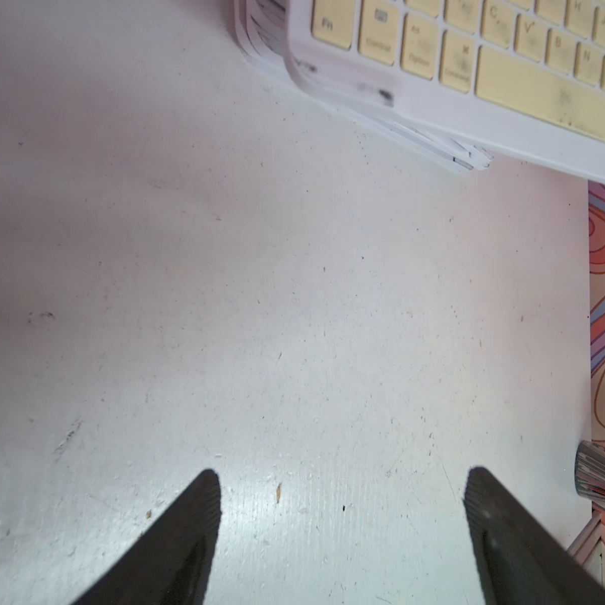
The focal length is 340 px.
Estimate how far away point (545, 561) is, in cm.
6.3
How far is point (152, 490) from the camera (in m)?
0.15
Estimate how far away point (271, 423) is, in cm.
18.7
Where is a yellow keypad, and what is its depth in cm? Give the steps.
Position in the image: (332, 21)
Endpoints: (312, 21), (353, 25)
Span in pixels = √((353 - 312)² + (25 - 21)²) = 41 px
Real span ≈ 1.4 cm
Depth = focal length × real span / span in pixels = 340 × 1.4 / 41 = 11.6 cm
